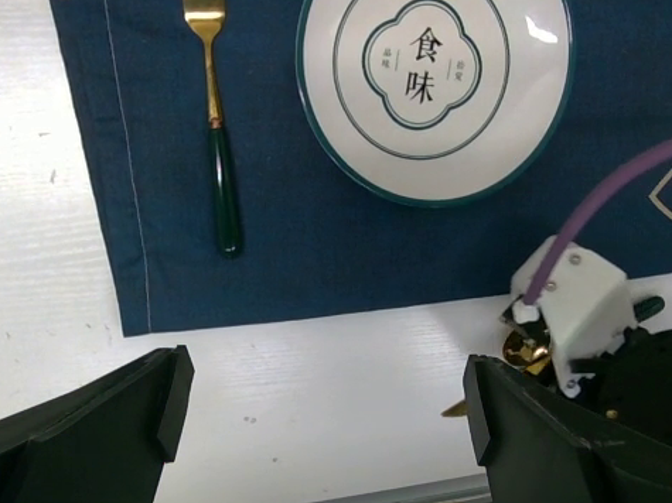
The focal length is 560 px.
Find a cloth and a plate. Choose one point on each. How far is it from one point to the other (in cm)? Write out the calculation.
Cloth: at (668, 30), depth ≈ 37.7 cm
Plate: at (433, 64), depth ≈ 35.4 cm
Gap in the image plane ≈ 16.8 cm
Depth gap = 37.7 - 35.4 = 2.3 cm
Total distance = sqrt(gap in the image plane^2 + depth gap^2) = sqrt(16.8^2 + 2.3^2) = 17.0 cm
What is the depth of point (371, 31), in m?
0.342
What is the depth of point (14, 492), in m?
0.079
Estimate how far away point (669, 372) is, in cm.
22.3
